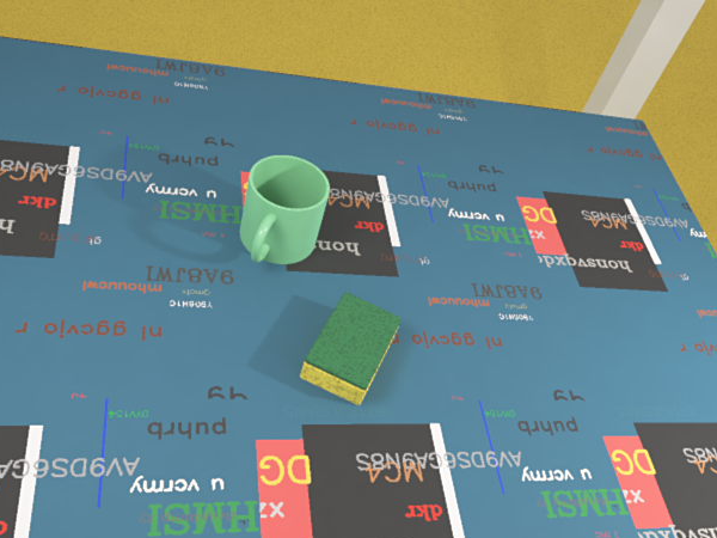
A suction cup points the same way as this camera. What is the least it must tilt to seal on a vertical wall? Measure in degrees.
Around 46°

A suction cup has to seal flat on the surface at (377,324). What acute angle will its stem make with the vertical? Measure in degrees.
Around 0°

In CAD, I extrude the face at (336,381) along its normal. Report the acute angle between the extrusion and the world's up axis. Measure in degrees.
Around 88°

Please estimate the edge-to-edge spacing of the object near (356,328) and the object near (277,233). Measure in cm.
Around 7.8 cm

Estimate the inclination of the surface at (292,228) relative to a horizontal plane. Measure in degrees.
Around 90°

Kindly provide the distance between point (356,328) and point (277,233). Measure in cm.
Around 13.6 cm

